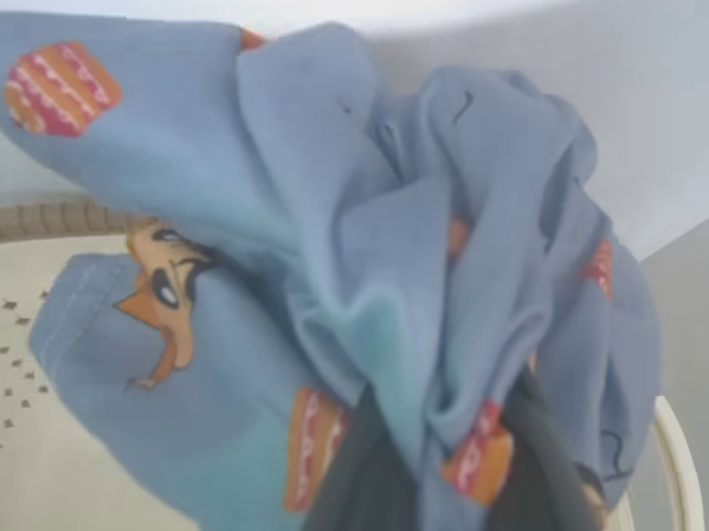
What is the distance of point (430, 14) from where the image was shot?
6.47 inches

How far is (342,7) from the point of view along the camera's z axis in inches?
6.47

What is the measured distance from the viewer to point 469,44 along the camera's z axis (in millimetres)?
168

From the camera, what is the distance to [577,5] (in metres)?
0.156
